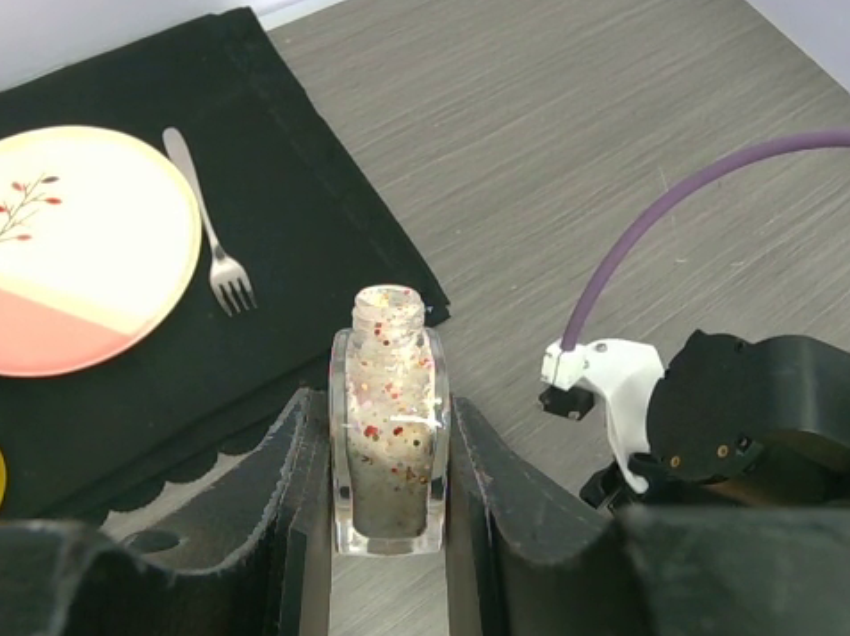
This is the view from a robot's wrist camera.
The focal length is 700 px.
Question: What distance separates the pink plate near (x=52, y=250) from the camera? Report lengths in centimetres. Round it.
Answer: approximately 50 cm

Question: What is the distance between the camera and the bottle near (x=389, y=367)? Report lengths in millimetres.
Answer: approximately 119 mm

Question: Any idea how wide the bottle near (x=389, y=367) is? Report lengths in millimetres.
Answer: approximately 19 mm

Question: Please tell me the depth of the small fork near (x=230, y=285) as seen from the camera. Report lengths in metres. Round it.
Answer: approximately 0.51 m

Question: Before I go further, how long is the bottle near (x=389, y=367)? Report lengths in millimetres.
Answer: approximately 47 mm

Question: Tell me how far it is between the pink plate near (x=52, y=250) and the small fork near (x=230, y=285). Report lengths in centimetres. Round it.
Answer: approximately 13 cm

